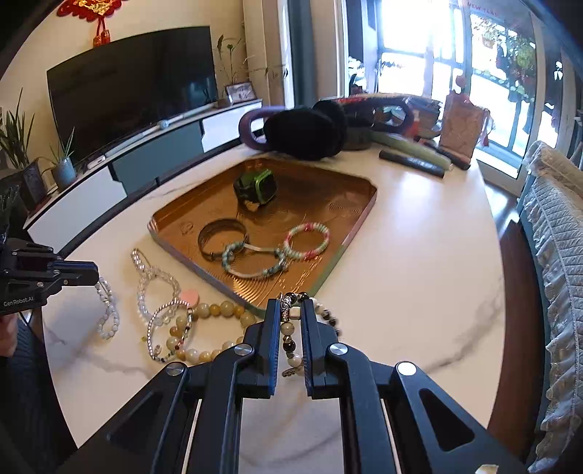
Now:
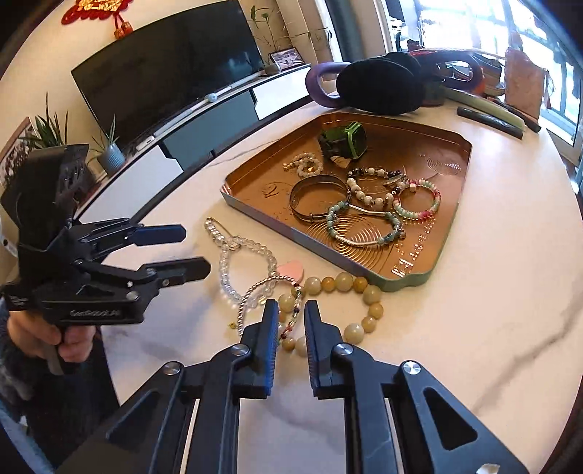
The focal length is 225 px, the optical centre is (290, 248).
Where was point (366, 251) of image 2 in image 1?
[252, 284]
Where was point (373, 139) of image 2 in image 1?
[285, 184]
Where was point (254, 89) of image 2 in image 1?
[203, 121]
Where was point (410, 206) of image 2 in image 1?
[299, 246]
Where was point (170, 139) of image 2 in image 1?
[118, 162]
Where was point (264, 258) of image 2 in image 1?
[171, 286]
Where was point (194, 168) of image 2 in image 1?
[137, 195]
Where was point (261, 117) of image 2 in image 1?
[205, 149]
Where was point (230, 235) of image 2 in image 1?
[149, 265]
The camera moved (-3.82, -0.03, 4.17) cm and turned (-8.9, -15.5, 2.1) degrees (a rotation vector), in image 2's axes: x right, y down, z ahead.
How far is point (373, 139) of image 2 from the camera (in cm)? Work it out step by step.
Same point in image 1: (285, 184)
Lens distortion: too large to triangulate
Estimated depth ≈ 27.3 cm
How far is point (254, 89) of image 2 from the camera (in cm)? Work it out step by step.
Same point in image 1: (203, 121)
Lens distortion: too large to triangulate
Estimated depth ≈ 107.3 cm
